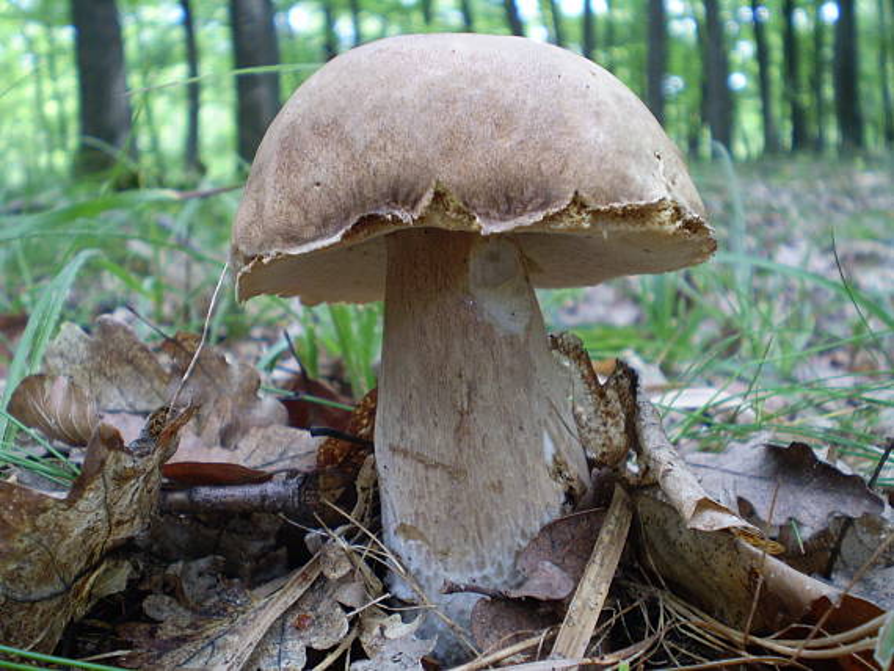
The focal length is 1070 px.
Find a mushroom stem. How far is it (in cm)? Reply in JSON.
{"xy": [469, 409], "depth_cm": 26.3}
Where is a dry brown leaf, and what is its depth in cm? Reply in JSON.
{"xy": [734, 573], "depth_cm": 24.0}
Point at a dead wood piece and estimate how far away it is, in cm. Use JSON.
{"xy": [595, 580], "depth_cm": 24.9}
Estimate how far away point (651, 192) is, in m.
0.227
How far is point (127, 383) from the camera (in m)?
0.327
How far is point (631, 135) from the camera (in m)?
0.231
